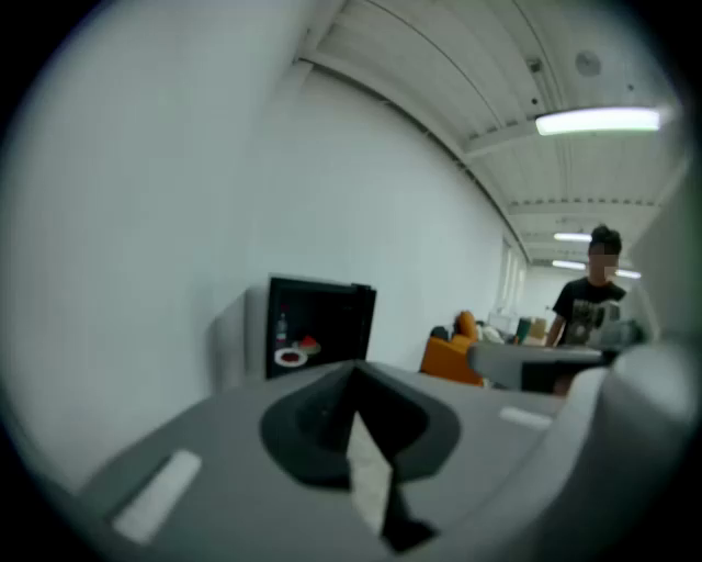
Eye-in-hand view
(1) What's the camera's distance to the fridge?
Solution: Estimated at 91.2 cm.
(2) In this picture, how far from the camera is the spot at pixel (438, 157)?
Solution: Depth: 146.3 cm.
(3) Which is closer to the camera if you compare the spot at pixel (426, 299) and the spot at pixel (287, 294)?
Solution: The spot at pixel (287, 294) is nearer.
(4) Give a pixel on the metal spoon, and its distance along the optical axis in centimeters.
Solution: No metal spoon in view, so I can't say.
